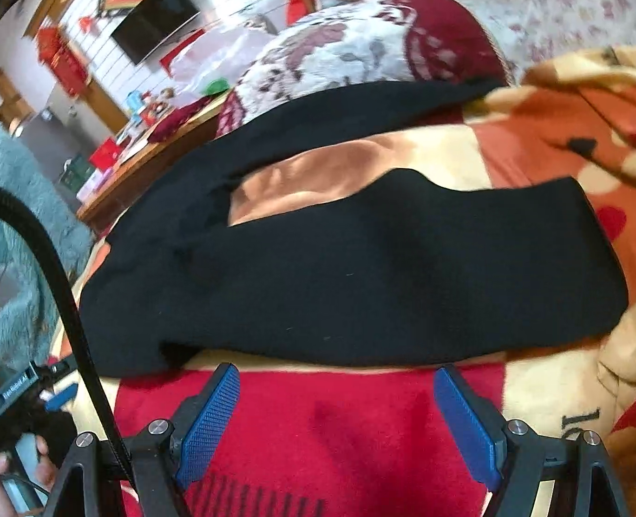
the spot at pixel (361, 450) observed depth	11.3 cm
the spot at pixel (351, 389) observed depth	13.3 cm
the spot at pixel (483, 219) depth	14.3 cm
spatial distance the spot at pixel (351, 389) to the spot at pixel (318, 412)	2.1 cm
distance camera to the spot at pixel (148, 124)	146.2 cm
